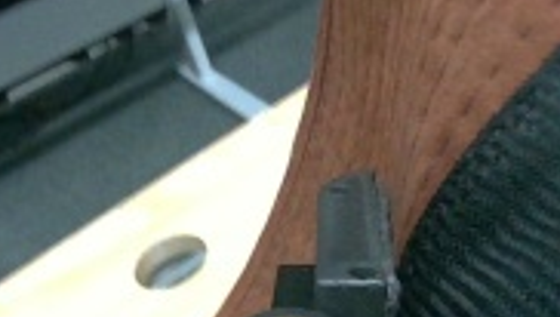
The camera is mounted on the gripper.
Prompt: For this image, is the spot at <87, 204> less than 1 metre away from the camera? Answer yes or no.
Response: no

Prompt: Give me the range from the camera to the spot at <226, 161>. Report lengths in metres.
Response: approximately 0.521 metres

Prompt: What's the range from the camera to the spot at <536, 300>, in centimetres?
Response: approximately 6.5 centimetres

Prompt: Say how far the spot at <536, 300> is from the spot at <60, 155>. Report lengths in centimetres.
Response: approximately 186.9 centimetres

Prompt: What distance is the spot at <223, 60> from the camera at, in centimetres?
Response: approximately 202.7 centimetres

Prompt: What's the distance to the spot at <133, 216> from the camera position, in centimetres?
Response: approximately 49.3 centimetres

